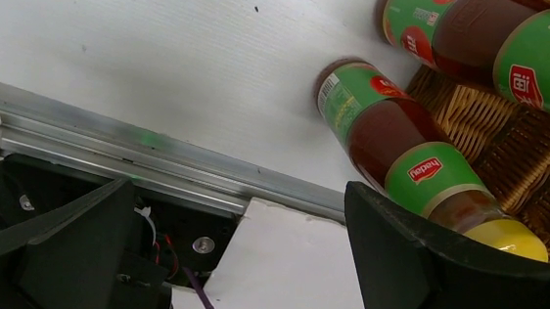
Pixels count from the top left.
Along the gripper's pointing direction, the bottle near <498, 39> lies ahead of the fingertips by 60 mm.
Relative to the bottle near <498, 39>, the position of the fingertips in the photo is lower.
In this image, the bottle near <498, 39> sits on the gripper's right.
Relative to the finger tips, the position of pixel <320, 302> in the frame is lower.
